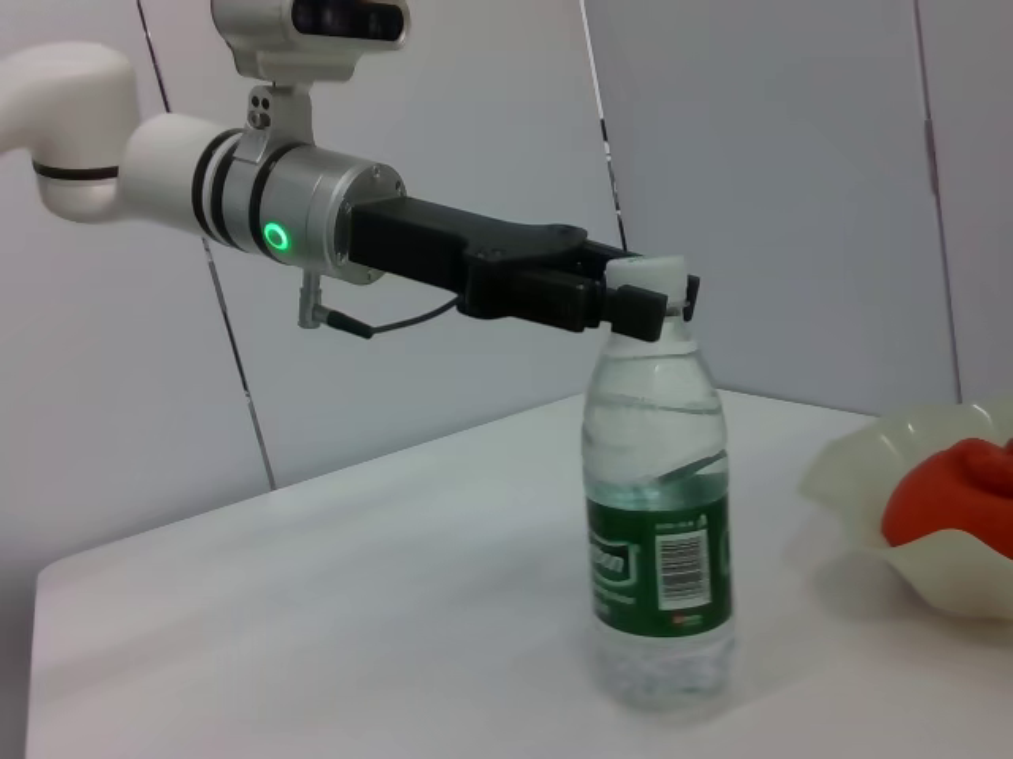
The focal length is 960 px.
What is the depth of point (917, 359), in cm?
68.1
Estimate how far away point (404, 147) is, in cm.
89.4
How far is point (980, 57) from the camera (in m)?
0.575
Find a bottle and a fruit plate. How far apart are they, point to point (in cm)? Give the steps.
Bottle: at (656, 435), depth: about 38.3 cm
Fruit plate: at (966, 577), depth: about 38.7 cm
Gap across the image: about 13.6 cm
Depth gap = 38.7 - 38.3 = 0.4 cm
Total distance = sqrt(gap across the image^2 + depth gap^2) = sqrt(13.6^2 + 0.4^2) = 13.6 cm
